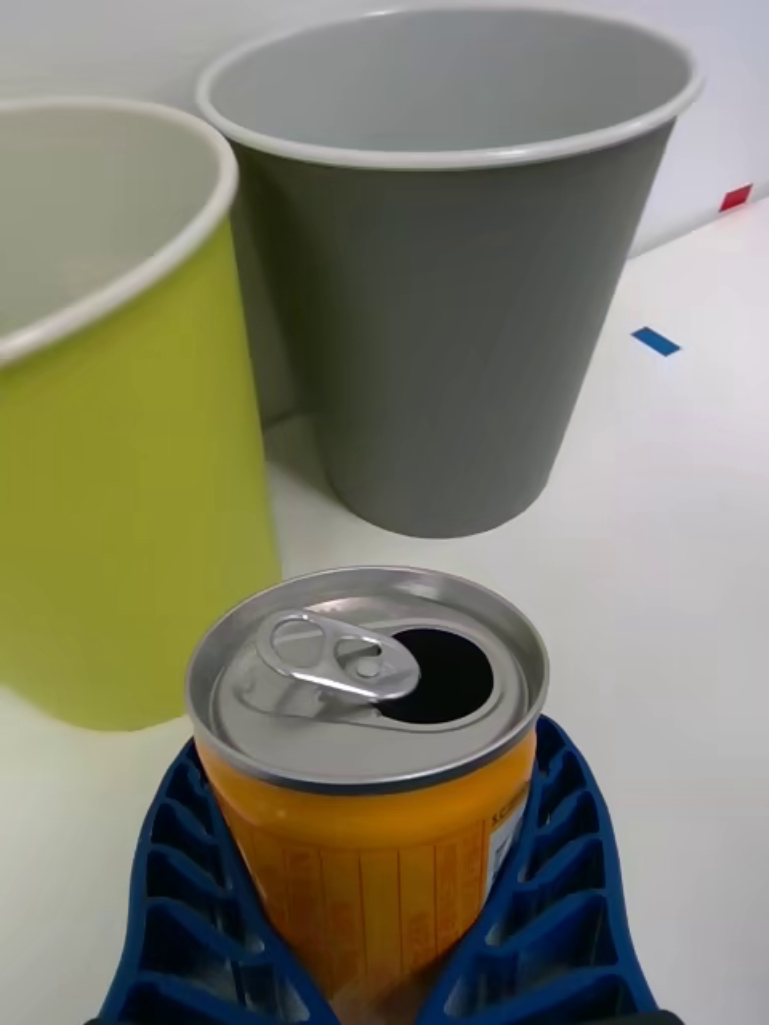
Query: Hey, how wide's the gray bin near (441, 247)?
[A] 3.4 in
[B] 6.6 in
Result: B
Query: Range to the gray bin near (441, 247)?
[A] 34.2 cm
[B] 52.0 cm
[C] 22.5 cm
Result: C
